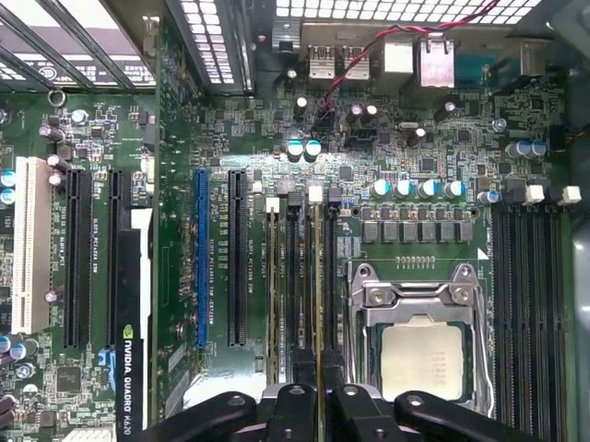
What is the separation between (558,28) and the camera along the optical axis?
0.16 meters

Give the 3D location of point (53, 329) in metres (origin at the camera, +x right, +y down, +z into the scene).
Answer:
(-0.125, 0.054, 0.187)

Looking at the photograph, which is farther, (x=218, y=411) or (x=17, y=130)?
(x=17, y=130)

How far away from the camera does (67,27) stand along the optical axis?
137mm

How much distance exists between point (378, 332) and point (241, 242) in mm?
86

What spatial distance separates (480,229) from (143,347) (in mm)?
178

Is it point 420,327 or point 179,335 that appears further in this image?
point 420,327

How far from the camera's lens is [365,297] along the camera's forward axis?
0.628ft

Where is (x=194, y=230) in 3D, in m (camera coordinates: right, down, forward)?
(-0.047, 0.002, 0.171)

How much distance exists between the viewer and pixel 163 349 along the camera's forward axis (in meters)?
0.13

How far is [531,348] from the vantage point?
0.652ft

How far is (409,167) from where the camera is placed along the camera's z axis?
0.20 metres

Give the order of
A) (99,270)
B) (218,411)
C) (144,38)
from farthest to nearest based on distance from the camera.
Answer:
(99,270) > (144,38) > (218,411)

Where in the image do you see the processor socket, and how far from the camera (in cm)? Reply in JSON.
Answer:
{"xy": [421, 342], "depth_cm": 19.0}

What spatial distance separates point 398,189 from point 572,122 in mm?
110

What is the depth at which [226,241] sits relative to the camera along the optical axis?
0.19 meters

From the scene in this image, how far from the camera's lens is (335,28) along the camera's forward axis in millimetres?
167

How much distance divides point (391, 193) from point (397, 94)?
5.4 centimetres
